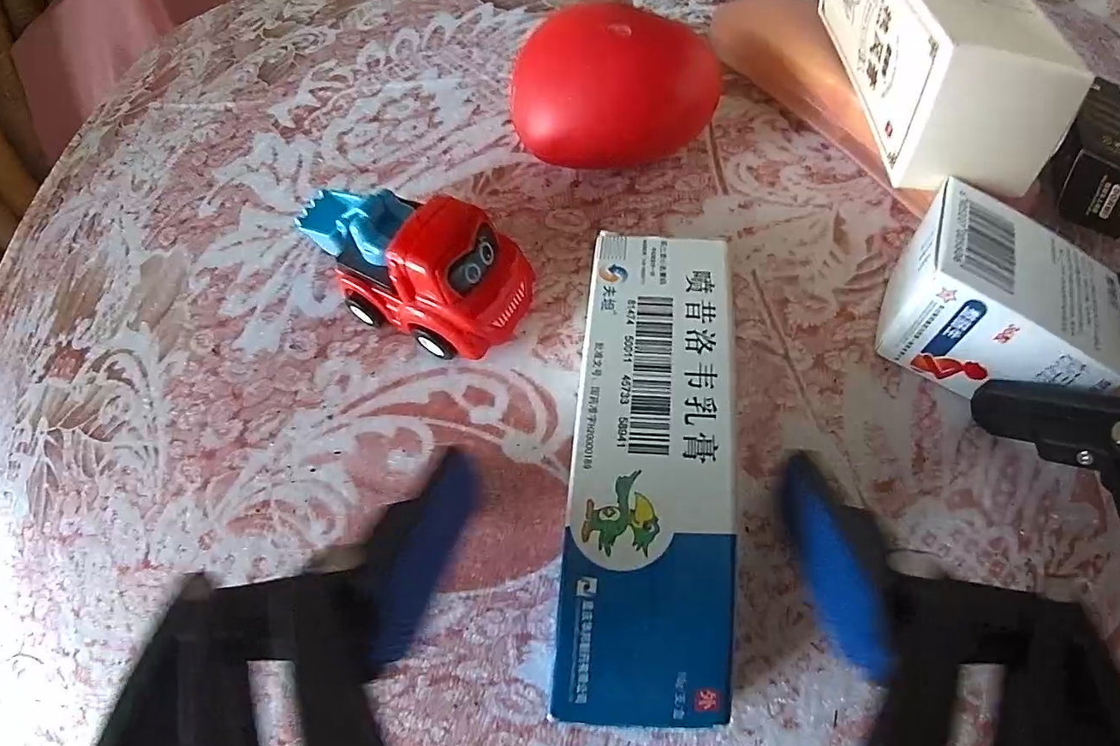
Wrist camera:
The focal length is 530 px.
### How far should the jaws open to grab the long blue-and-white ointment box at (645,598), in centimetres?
approx. 3.1 cm

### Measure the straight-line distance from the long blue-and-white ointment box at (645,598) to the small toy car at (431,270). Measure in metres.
approx. 0.083 m

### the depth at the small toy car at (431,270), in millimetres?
approx. 114 mm

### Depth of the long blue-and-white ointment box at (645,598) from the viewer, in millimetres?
approx. 85 mm

